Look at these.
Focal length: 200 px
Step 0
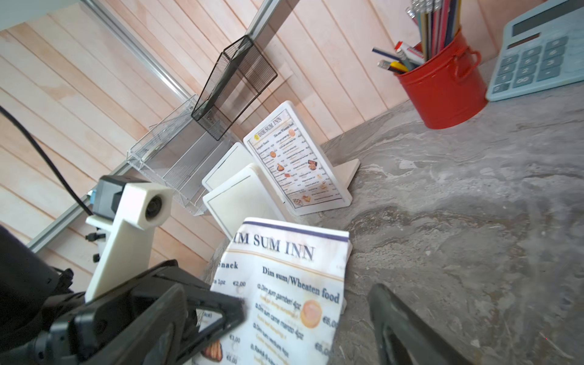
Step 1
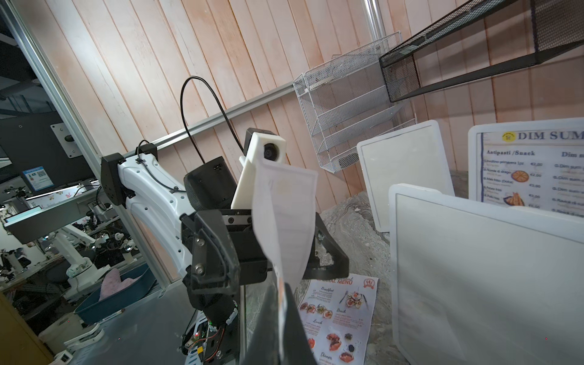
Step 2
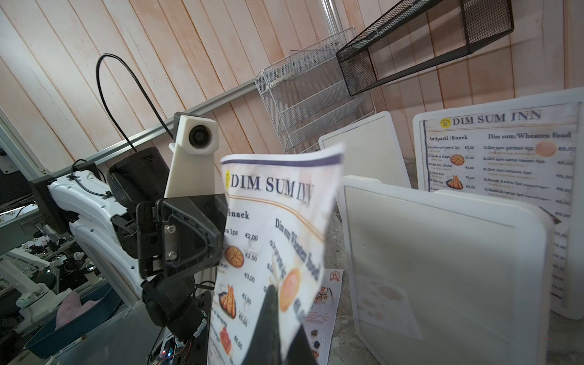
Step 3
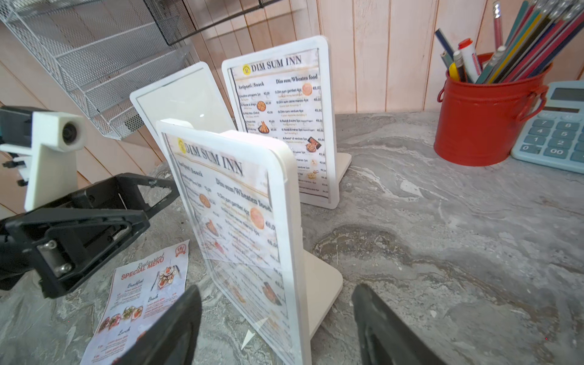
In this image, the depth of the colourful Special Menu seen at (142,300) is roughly 31.9 cm.
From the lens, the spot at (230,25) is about 57.3 cm away.
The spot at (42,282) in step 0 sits 15.7 cm from the camera.
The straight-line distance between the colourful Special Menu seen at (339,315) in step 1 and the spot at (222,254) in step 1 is 30.9 cm.
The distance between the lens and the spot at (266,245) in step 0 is 15.3 cm.
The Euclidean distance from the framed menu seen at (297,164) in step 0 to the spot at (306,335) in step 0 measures 31.3 cm.
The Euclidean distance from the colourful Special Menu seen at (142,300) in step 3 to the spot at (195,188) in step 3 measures 25.7 cm.
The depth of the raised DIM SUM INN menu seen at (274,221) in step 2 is 10.2 cm.
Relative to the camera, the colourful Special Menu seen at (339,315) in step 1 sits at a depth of 36.4 cm.
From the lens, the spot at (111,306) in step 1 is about 66.8 cm away.
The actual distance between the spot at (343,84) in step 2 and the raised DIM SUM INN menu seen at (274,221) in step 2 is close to 65.8 cm.
